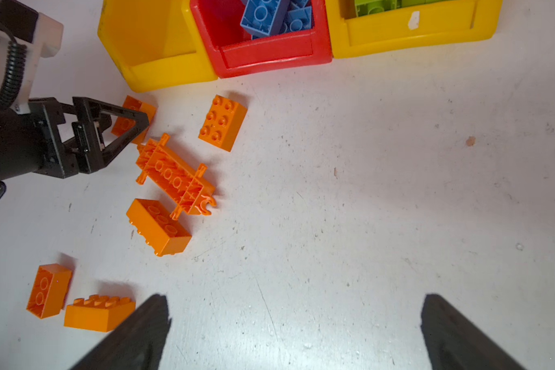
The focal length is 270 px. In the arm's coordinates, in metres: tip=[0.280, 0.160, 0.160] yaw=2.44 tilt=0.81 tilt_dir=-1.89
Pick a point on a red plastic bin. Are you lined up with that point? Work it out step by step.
Red plastic bin: at (271, 56)
Spot straight below the gripper: (352, 265)
Gap right in the picture ≈ -0.059 m
Gap up in the picture ≈ 0.174 m
Picture right, in the arm's axes = (cos(yaw), sin(yaw)) = (cos(2.44), sin(2.44)) = (-0.764, 0.645)
Picture up, in the arm's axes = (-sin(yaw), cos(yaw)) = (-0.645, -0.764)
Move = gap right · picture right + gap up · picture up = -0.059 · (-0.764, 0.645) + 0.174 · (-0.645, -0.764) = (-0.067, -0.171) m
Goal = tip + move = (0.280, 0.160) + (-0.067, -0.171) = (0.213, -0.011) m
Distance to move = √((-0.067)² + (-0.171)²) = 0.184 m
Lined up (within 0.02 m)? 0.184 ≥ 0.02, so no
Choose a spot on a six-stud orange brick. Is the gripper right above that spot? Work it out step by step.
Six-stud orange brick: at (223, 122)
Spot straight below the gripper: (352, 265)
Gap right in the picture ≈ -0.120 m
Gap up in the picture ≈ 0.126 m
Picture right, in the arm's axes = (cos(yaw), sin(yaw)) = (cos(2.44), sin(2.44)) = (-0.764, 0.645)
Picture up, in the arm's axes = (-sin(yaw), cos(yaw)) = (-0.645, -0.764)
Move = gap right · picture right + gap up · picture up = -0.120 · (-0.764, 0.645) + 0.126 · (-0.645, -0.764) = (0.010, -0.174) m
Goal = tip + move = (0.280, 0.160) + (0.010, -0.174) = (0.290, -0.014) m
Distance to move = √(0.010² + (-0.174)²) = 0.174 m
Lined up (within 0.02 m)? 0.174 ≥ 0.02, so no
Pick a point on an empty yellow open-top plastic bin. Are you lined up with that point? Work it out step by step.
Empty yellow open-top plastic bin: at (166, 74)
Spot straight below the gripper: (352, 265)
Gap right in the picture ≈ -0.185 m
Gap up in the picture ≈ 0.182 m
Picture right, in the arm's axes = (cos(yaw), sin(yaw)) = (cos(2.44), sin(2.44)) = (-0.764, 0.645)
Picture up, in the arm's axes = (-sin(yaw), cos(yaw)) = (-0.645, -0.764)
Move = gap right · picture right + gap up · picture up = -0.185 · (-0.764, 0.645) + 0.182 · (-0.645, -0.764) = (0.024, -0.258) m
Goal = tip + move = (0.280, 0.160) + (0.024, -0.258) = (0.304, -0.098) m
Distance to move = √(0.024² + (-0.258)²) = 0.259 m
Lined up (within 0.02 m)? 0.259 ≥ 0.02, so no
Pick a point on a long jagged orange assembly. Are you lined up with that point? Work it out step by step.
Long jagged orange assembly: at (174, 174)
Spot straight below the gripper: (352, 265)
Gap right in the picture ≈ -0.178 m
Gap up in the picture ≈ 0.080 m
Picture right, in the arm's axes = (cos(yaw), sin(yaw)) = (cos(2.44), sin(2.44)) = (-0.764, 0.645)
Picture up, in the arm's axes = (-sin(yaw), cos(yaw)) = (-0.645, -0.764)
Move = gap right · picture right + gap up · picture up = -0.178 · (-0.764, 0.645) + 0.080 · (-0.645, -0.764) = (0.084, -0.176) m
Goal = tip + move = (0.280, 0.160) + (0.084, -0.176) = (0.364, -0.016) m
Distance to move = √(0.084² + (-0.176)²) = 0.195 m
Lined up (within 0.02 m)? 0.195 ≥ 0.02, so no
